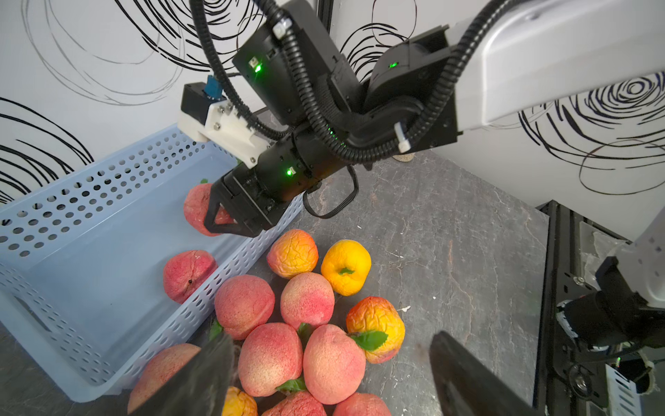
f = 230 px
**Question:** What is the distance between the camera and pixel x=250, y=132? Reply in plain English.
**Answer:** From the viewpoint of this photo, pixel x=250, y=132 is 240mm away.

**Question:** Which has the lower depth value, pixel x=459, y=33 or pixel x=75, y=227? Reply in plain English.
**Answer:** Between pixel x=459, y=33 and pixel x=75, y=227, the one more in the foreground is pixel x=459, y=33.

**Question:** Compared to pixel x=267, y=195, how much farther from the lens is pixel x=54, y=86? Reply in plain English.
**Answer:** The range offset of pixel x=54, y=86 beyond pixel x=267, y=195 is 93mm.

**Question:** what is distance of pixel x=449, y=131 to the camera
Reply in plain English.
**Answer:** The depth of pixel x=449, y=131 is 174mm.

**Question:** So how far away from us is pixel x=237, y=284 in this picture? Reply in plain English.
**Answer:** Measured from the camera, pixel x=237, y=284 is 277mm away.

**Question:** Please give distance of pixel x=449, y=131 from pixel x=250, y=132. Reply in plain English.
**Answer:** Measured point to point, pixel x=449, y=131 and pixel x=250, y=132 are 185mm apart.

